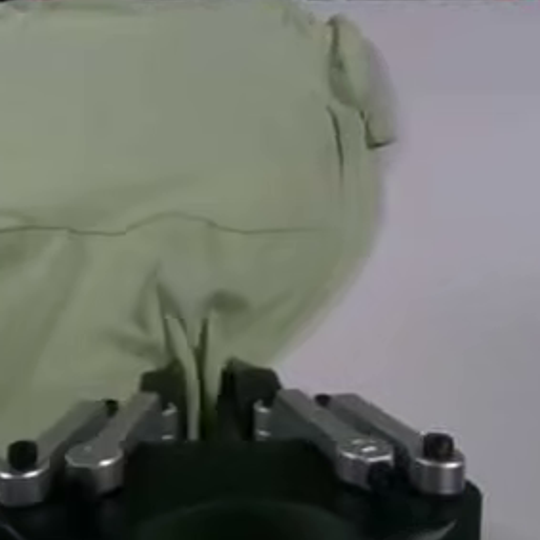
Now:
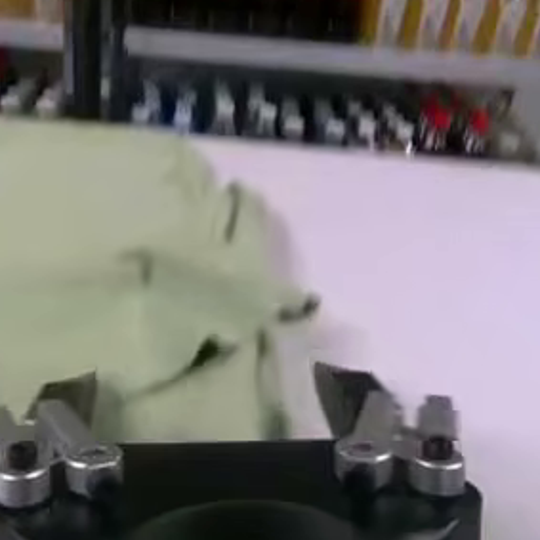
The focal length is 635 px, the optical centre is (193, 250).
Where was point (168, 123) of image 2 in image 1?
hidden
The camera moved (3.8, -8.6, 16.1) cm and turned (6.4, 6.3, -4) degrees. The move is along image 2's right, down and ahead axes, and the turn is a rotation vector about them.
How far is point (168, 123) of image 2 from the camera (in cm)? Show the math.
In image 1: hidden, so can't triangulate
Depth: about 127.5 cm
